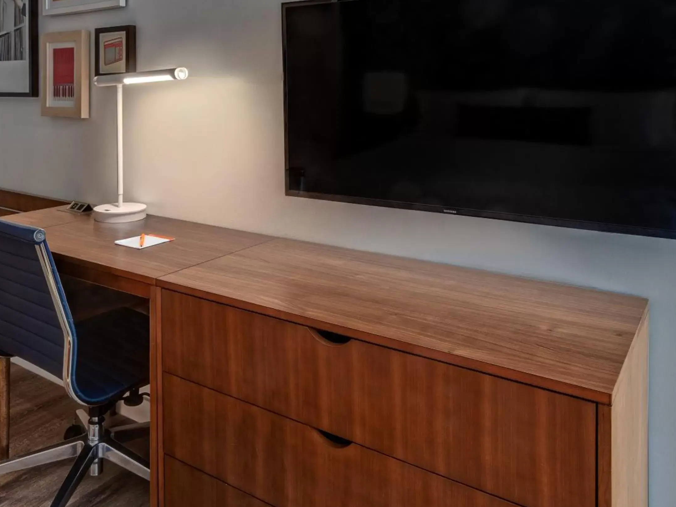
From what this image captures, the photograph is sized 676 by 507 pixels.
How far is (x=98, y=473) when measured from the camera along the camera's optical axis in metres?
2.00

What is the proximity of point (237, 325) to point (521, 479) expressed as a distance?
2.10 feet

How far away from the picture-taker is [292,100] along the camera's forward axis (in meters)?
1.73

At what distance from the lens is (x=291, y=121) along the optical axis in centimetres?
175

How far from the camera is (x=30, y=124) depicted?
2593 millimetres

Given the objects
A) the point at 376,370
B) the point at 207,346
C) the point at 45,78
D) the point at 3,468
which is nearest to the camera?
the point at 376,370

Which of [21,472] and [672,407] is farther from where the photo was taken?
[21,472]

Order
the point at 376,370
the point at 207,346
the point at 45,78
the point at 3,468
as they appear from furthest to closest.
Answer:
the point at 45,78, the point at 3,468, the point at 207,346, the point at 376,370

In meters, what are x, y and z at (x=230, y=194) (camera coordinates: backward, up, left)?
(-2.03, 0.19, 0.35)

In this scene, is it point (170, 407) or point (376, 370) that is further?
point (170, 407)

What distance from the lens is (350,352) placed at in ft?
4.06

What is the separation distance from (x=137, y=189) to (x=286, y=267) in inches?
37.3

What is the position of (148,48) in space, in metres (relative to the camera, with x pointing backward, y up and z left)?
(-2.16, 0.71, 0.66)

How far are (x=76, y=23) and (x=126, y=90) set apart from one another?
0.38 metres

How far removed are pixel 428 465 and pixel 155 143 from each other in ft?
4.97

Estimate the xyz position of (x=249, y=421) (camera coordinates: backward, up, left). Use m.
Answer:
(-1.40, -0.37, 0.20)

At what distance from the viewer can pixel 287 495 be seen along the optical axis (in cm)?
137

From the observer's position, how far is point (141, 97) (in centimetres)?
221

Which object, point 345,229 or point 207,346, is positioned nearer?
point 207,346

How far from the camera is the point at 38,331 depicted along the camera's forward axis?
1640 mm

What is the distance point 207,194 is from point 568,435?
141 cm

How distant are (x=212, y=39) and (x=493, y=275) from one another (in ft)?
3.74

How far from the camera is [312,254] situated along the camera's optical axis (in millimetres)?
1753
